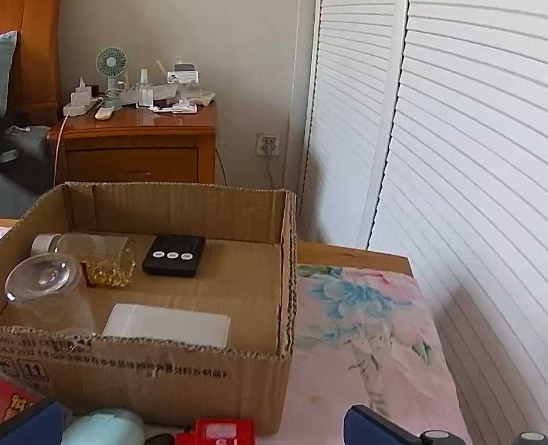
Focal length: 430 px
- Which is closer: the wooden nightstand, point <492, 165>? Return JSON.
- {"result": "point <492, 165>"}
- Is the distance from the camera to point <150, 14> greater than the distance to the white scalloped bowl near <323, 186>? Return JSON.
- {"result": null}
- Can you see the box? Return JSON.
- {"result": true}
- Where in the image do you see a mint oval case, and how far from the camera (in mm)? Return JSON.
- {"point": [103, 440], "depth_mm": 213}
